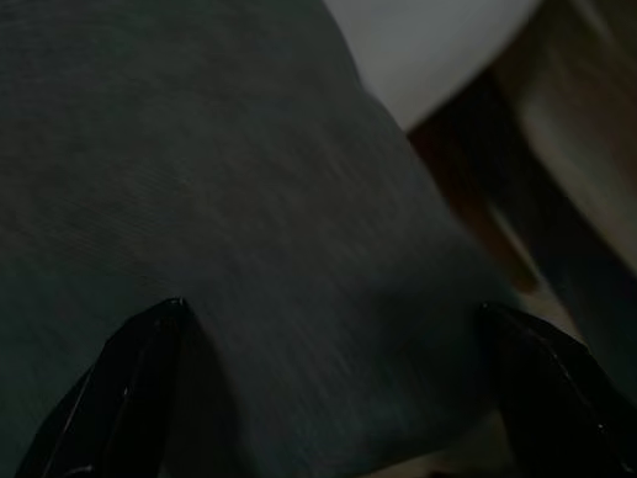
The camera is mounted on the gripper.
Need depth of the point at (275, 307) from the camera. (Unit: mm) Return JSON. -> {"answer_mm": 108}
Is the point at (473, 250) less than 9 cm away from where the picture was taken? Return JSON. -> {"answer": false}
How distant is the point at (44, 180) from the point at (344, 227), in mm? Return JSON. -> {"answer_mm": 65}
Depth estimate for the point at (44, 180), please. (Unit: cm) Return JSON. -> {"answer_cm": 10.2}
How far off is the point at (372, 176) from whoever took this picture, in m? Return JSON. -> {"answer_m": 0.116}
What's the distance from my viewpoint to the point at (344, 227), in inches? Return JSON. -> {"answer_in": 4.4}
